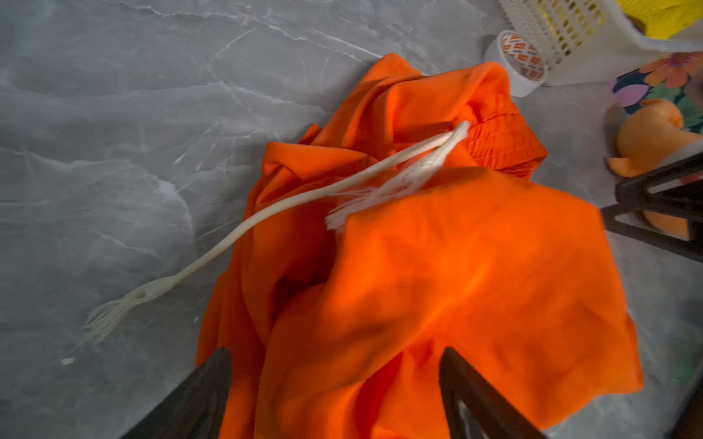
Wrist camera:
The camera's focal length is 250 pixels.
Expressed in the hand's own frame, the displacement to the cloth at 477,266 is 57 mm to the right, 30 mm up and 17 mm forward.
